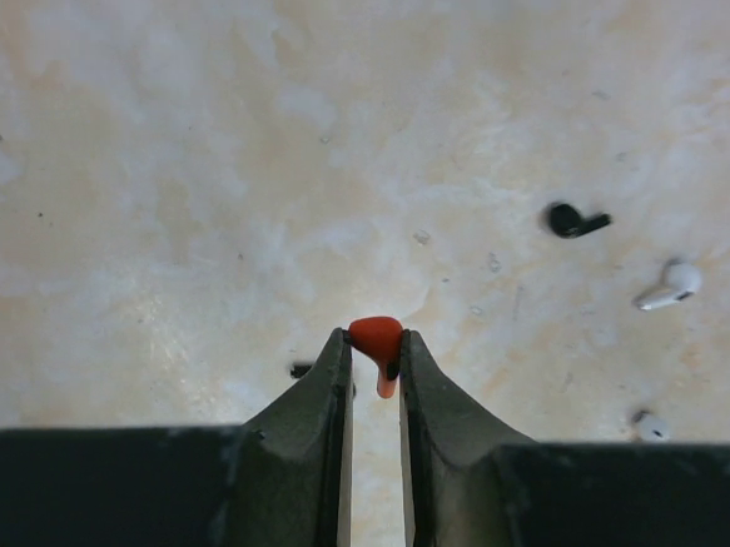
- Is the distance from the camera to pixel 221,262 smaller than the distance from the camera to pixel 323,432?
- Nope
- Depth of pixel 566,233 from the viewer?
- I'd say 23.0 cm.
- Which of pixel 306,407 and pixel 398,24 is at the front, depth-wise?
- It looks like pixel 306,407 is nearer.
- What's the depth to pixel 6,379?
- It's roughly 22.1 cm from the lens.
